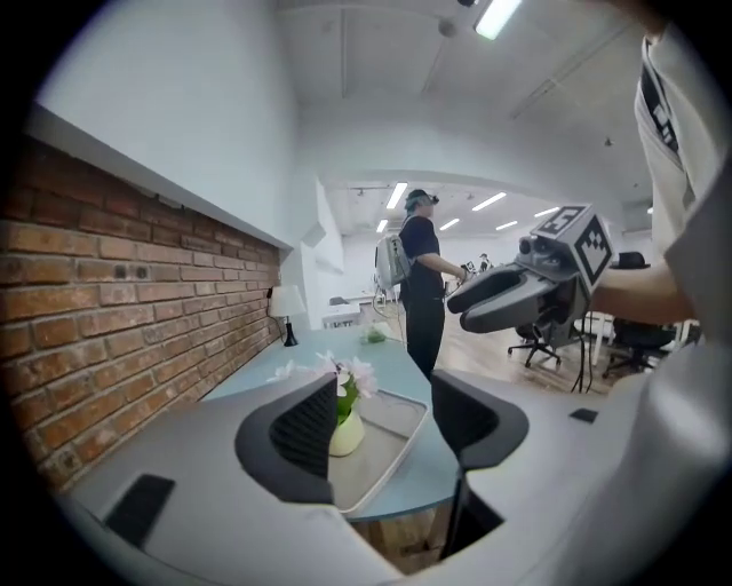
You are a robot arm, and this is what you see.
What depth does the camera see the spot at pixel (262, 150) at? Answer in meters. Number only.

0.67

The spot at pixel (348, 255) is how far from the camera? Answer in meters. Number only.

4.67

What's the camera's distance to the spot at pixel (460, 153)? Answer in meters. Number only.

1.41

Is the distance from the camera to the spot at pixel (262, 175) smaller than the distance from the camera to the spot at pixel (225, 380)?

no

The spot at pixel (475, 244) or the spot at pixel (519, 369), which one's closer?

spot at pixel (519, 369)

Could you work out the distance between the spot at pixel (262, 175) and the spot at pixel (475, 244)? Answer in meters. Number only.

5.41

